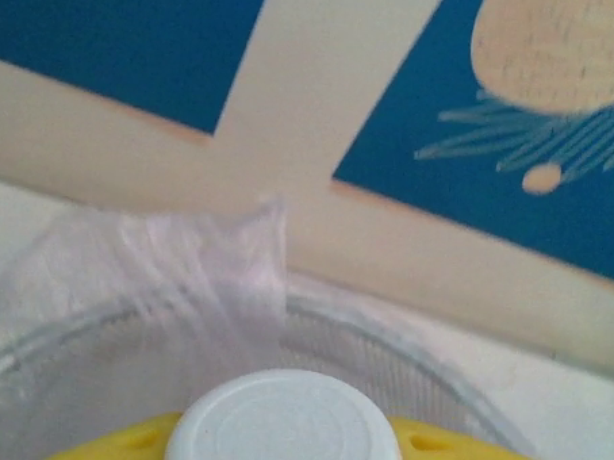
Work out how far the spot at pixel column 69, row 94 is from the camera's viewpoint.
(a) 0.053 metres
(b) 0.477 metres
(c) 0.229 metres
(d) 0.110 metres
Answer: (b)
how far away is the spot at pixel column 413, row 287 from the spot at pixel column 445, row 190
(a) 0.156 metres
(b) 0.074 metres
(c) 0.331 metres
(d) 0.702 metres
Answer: (a)
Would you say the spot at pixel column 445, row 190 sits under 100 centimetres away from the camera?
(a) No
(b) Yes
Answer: (b)
